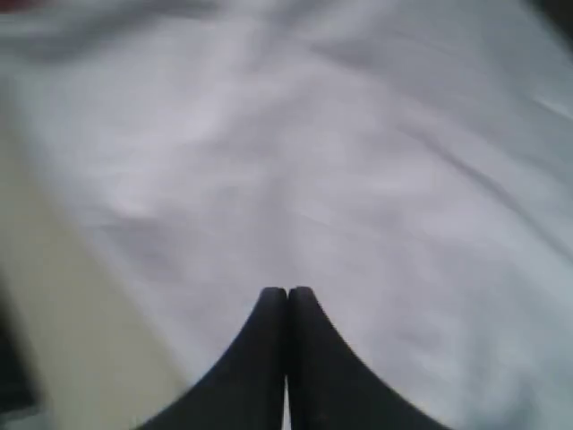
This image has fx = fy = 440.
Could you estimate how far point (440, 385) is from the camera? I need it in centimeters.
Its depth is about 26.4cm.
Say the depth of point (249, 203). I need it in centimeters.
Its depth is about 27.7cm.
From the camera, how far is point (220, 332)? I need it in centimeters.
About 25.6cm.
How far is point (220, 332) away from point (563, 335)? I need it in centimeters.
Somewhere around 21.6cm.
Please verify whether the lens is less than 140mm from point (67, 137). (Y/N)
N
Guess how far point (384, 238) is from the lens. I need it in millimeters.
It's roughly 286mm from the lens.
